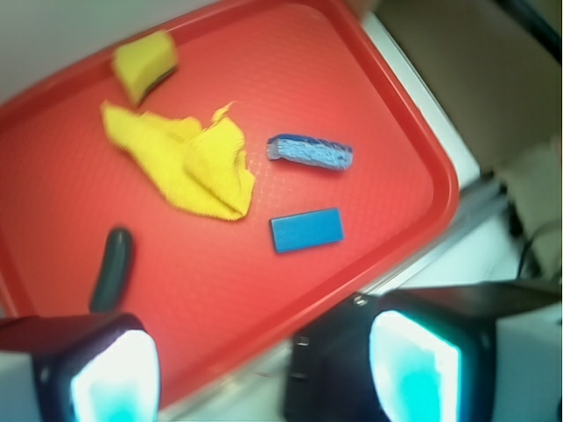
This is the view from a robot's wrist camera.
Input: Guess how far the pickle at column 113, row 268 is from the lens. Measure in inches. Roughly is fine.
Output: It's about 9 inches away.
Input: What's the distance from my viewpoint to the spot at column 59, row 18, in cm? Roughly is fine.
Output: 22 centimeters.
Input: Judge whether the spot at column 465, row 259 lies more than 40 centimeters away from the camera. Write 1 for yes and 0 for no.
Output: 0
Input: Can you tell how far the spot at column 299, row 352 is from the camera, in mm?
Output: The spot at column 299, row 352 sits about 227 millimeters away.
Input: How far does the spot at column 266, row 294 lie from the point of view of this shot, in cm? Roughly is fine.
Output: It's 26 centimeters away.
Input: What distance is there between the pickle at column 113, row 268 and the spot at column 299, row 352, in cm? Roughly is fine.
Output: approx 16 centimeters
